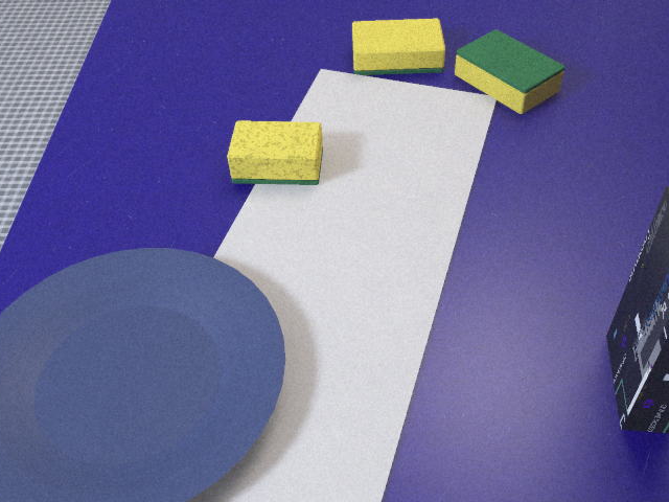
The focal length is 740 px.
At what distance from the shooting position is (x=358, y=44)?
87.5 cm

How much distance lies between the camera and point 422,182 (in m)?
0.76

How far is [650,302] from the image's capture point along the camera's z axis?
0.51m

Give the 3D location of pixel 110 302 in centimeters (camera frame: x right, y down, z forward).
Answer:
(-19.7, 4.5, 65.6)

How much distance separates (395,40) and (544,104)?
0.19 metres

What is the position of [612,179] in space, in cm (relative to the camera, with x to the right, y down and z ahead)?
(28.3, -7.3, 75.2)

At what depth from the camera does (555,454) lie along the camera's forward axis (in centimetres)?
55.4

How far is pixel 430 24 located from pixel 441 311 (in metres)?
0.41

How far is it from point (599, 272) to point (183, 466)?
1.305 ft

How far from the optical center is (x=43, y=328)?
635 mm

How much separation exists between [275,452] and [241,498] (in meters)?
0.04

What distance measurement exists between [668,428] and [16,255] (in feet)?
1.94

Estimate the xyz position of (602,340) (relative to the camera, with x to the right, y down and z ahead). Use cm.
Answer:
(22.5, 7.5, 62.1)

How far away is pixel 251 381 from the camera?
589 millimetres

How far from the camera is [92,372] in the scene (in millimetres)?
611

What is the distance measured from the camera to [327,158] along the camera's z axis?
2.578 feet

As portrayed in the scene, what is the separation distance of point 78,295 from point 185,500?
22.8 centimetres

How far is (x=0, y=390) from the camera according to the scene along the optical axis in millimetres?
593
